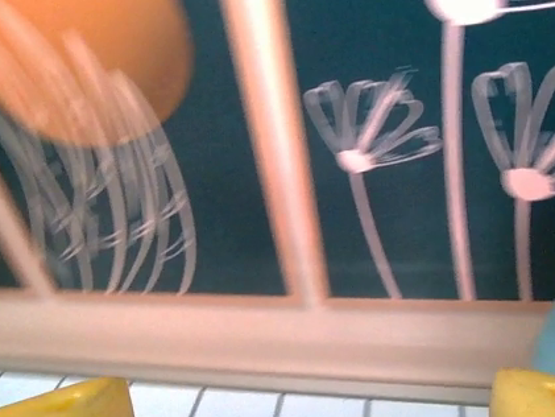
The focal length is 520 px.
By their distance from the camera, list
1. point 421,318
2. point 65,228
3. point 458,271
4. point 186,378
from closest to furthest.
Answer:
point 458,271, point 421,318, point 65,228, point 186,378

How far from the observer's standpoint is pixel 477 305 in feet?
1.71

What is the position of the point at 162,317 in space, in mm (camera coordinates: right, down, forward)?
(-140, 133, 643)

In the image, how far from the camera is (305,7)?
0.40 metres

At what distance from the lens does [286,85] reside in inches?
17.36

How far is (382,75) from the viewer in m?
0.42

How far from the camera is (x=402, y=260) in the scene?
0.51m

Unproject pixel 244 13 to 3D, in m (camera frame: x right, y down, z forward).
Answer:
(-0.026, -0.155, 0.416)

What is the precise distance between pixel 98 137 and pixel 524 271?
432mm

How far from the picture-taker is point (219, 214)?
0.54 meters

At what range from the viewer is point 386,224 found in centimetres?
49.4

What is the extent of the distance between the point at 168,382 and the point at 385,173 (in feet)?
1.27

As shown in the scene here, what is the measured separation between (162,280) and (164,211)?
3.94 inches

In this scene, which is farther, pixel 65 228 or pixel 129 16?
pixel 65 228

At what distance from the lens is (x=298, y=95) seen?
1.456 ft

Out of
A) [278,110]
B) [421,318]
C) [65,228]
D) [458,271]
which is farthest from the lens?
[65,228]

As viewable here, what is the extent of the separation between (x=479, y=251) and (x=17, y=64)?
1.536 feet

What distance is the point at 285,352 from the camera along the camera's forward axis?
627mm

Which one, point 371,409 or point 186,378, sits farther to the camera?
point 186,378

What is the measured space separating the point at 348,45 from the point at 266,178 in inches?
5.87

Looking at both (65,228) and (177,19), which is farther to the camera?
(65,228)

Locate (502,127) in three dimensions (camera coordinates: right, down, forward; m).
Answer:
(0.184, -0.066, 0.417)

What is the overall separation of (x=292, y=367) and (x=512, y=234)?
0.995 feet
